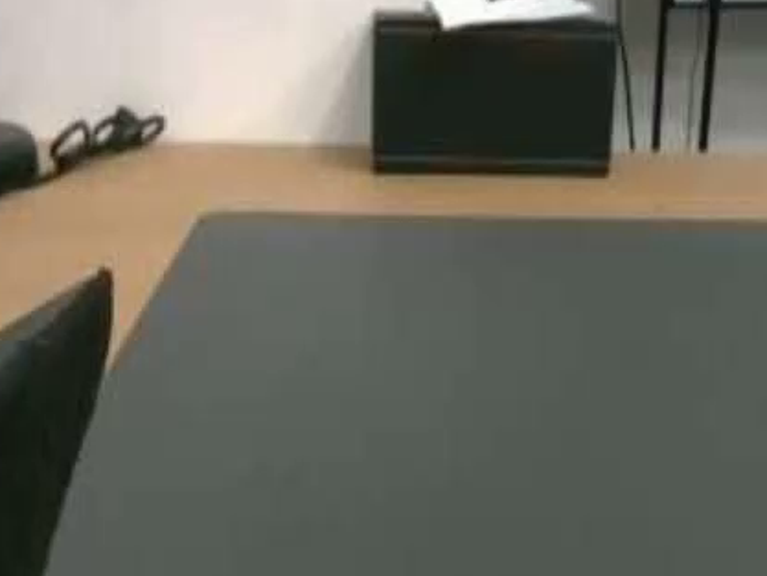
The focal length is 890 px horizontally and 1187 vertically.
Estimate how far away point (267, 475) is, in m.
0.333
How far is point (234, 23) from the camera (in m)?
0.848
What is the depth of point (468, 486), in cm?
32.7
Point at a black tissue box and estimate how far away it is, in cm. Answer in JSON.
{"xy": [479, 98], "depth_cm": 73.8}
